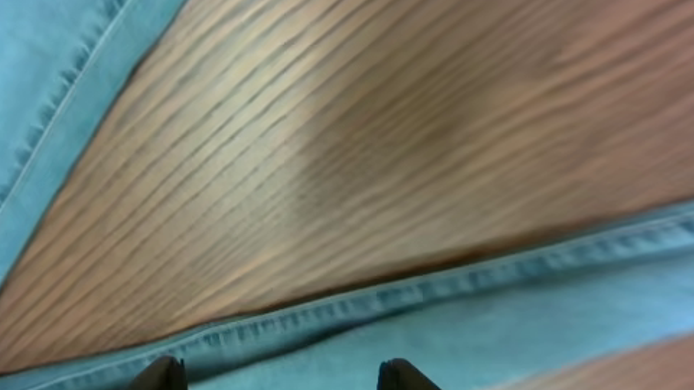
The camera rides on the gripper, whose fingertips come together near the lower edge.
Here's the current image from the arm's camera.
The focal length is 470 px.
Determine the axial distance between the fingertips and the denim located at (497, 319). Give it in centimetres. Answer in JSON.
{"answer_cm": 16.3}
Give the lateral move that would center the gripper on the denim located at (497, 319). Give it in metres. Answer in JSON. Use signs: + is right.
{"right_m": 0.133}
